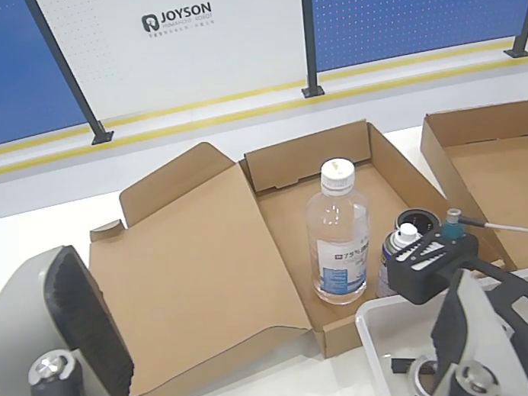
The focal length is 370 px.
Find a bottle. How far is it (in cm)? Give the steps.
Position in the image: (337, 217)
Endpoints: (309, 234), (369, 229)
Span in the image = √((369 − 309)² + (234 − 229)²) = 60 px
True span ≈ 6.0 cm
Distance from the camera = focal length × true span ÷ span in the image = 370 × 6.0 ÷ 60 = 37.0 cm
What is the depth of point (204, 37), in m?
2.168
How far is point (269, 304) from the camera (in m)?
0.393
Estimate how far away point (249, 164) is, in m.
0.562
